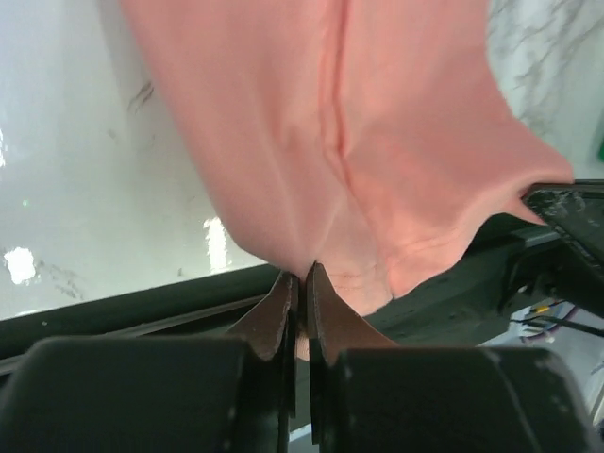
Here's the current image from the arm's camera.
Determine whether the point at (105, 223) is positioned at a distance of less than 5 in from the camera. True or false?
false
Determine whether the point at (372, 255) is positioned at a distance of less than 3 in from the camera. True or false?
false
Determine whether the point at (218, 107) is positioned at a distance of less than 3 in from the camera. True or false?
false
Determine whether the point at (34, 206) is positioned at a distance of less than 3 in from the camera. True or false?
false
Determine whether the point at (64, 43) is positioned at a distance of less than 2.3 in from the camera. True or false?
false
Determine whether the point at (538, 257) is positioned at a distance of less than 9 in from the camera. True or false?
false
